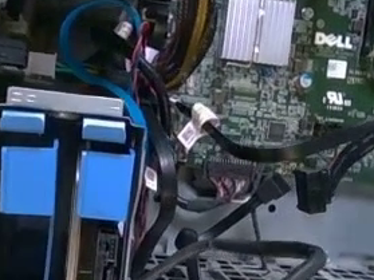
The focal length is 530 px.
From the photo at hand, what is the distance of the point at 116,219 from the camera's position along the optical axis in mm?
205

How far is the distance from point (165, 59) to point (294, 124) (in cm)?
11.9

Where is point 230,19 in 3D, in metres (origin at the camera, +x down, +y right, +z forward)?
(-0.075, 0.026, 0.345)

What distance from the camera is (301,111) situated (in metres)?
0.366

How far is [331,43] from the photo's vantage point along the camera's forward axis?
0.368 m

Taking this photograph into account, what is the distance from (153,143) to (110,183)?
4.8 centimetres

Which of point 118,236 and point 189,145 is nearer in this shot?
point 118,236

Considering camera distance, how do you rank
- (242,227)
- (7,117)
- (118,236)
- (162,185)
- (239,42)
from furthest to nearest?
1. (242,227)
2. (239,42)
3. (162,185)
4. (118,236)
5. (7,117)

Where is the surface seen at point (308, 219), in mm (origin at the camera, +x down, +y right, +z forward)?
(57, 85, 385)

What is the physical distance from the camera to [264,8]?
34.9 cm

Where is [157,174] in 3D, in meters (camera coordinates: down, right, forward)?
(0.016, -0.014, 0.247)

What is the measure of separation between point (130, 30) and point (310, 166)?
0.166 m

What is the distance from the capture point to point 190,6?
0.270 meters

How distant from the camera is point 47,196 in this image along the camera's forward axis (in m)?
0.199

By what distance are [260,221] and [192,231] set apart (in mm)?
54

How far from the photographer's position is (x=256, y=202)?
1.119 ft

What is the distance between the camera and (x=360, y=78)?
374mm

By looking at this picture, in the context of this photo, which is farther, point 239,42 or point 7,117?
point 239,42

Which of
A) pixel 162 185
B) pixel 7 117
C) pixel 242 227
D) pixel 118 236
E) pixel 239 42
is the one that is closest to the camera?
pixel 7 117

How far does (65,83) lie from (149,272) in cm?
10.3

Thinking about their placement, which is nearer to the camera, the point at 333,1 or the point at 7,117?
the point at 7,117

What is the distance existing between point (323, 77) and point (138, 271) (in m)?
0.187

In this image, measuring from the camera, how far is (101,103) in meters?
0.202
